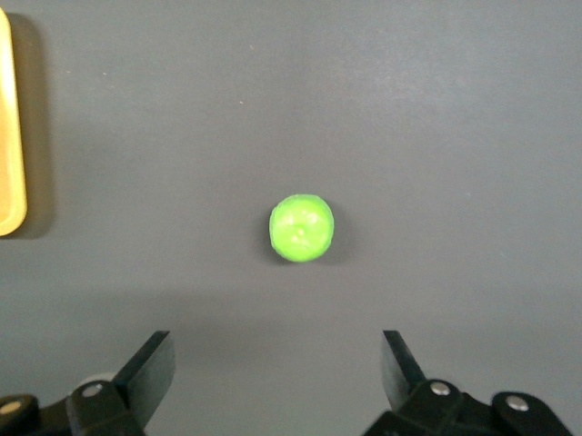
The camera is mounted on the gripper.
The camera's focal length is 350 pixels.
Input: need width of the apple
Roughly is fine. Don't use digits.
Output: seventy millimetres
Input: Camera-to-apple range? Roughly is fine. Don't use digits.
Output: three hundred sixty-one millimetres
